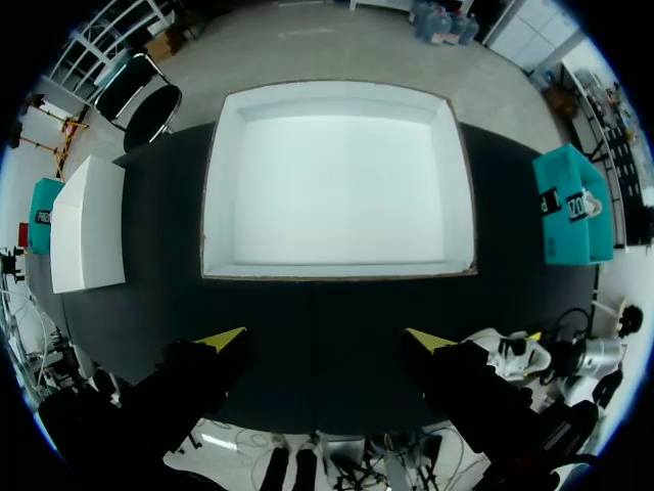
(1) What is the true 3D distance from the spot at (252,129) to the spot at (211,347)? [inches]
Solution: 15.9
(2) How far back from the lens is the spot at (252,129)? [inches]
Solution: 13.9
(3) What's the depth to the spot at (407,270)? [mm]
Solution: 267
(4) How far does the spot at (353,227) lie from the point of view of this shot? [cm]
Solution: 35.0
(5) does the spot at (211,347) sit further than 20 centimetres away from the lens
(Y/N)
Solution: N
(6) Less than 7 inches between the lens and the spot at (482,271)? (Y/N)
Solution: N
